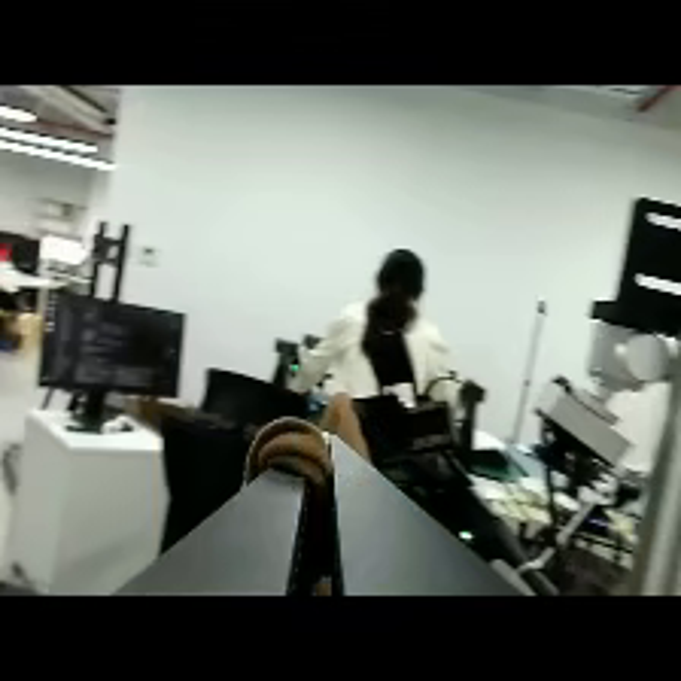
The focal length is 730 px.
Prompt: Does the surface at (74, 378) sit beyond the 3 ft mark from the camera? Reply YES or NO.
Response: YES

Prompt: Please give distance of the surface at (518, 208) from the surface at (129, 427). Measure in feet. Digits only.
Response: 8.8

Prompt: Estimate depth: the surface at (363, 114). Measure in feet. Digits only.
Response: 14.3

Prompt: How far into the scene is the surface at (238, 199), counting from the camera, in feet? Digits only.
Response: 14.7

